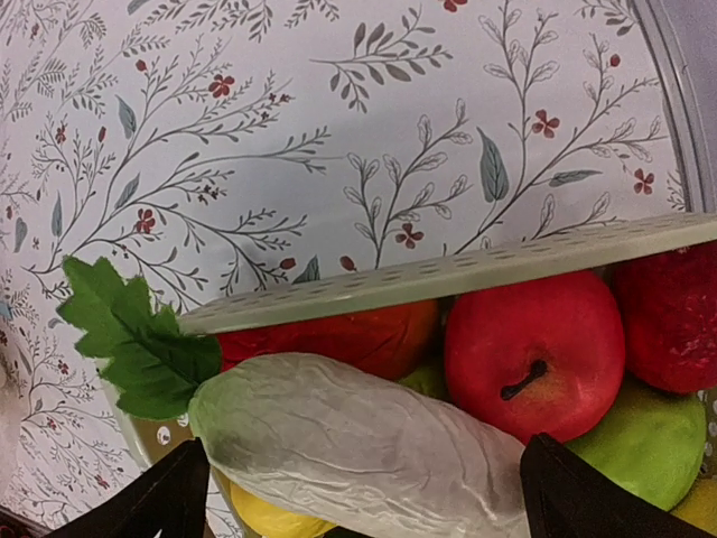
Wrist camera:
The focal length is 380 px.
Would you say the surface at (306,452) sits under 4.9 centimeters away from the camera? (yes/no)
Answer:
no
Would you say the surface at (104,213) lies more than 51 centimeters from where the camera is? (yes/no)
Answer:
no
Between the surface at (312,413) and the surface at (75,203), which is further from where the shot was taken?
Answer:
The surface at (75,203) sits farther back.
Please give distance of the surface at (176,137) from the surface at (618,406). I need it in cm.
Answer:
Approximately 25.8 centimeters.
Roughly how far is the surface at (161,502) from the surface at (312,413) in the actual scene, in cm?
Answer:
Around 4.6 centimeters, point to point.
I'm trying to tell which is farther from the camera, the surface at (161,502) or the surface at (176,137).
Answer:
I'd go with the surface at (176,137).
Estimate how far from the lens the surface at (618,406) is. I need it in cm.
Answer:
That's 13.2 centimeters.
